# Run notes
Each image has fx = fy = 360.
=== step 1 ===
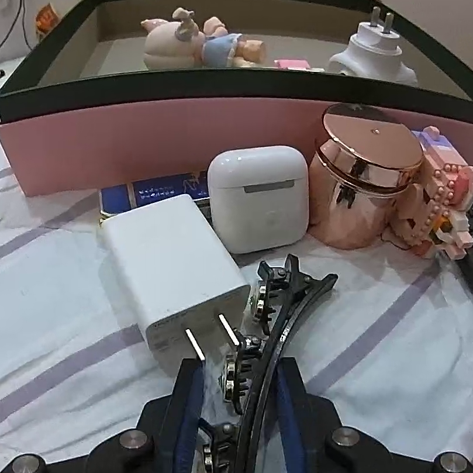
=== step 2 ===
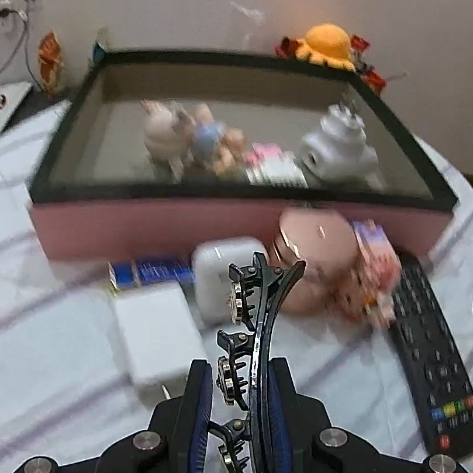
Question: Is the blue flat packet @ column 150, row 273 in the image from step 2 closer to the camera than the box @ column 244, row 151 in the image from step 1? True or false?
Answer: false

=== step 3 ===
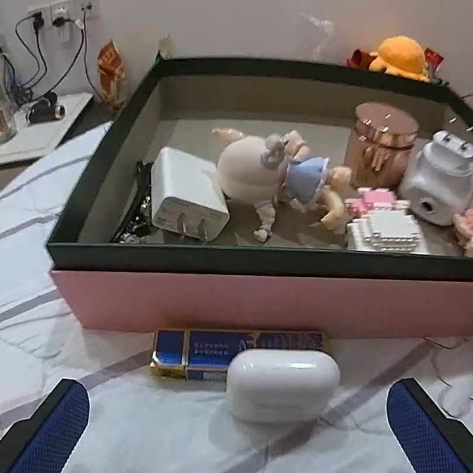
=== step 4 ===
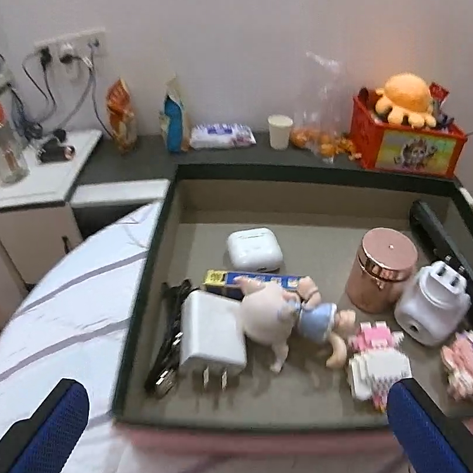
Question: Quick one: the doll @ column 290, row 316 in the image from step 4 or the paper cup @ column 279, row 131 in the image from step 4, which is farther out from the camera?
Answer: the paper cup

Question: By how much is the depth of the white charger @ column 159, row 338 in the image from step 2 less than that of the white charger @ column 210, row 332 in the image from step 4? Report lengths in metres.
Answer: 0.055 meters

